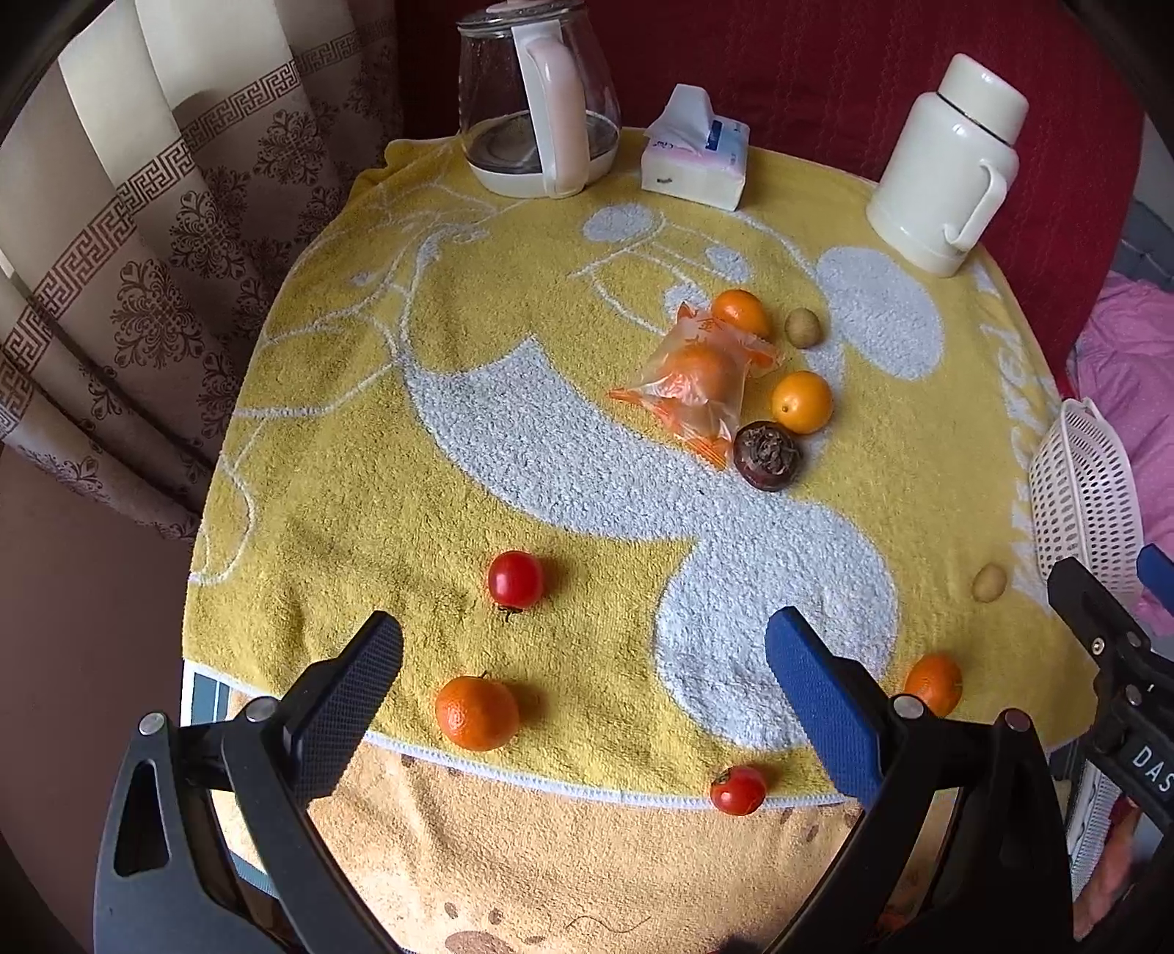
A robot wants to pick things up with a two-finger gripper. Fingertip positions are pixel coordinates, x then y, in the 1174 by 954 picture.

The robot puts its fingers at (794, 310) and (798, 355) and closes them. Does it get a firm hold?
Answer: Yes

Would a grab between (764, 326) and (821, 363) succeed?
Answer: No

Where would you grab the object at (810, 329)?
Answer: [[771, 316], [827, 352]]

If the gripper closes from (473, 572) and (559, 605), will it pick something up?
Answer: Yes

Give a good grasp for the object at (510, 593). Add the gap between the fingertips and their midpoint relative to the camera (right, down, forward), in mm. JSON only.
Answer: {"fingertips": [[482, 622], [552, 545]], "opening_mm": 54, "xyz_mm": [-34, 52, 228]}

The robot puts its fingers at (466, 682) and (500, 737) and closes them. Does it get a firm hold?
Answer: No

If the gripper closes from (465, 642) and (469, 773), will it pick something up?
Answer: Yes

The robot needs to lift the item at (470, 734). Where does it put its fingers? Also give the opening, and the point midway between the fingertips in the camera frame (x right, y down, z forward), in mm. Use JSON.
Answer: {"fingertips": [[452, 658], [515, 760]], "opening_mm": 61, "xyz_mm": [-49, 112, 201]}

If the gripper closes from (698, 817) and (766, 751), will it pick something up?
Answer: Yes

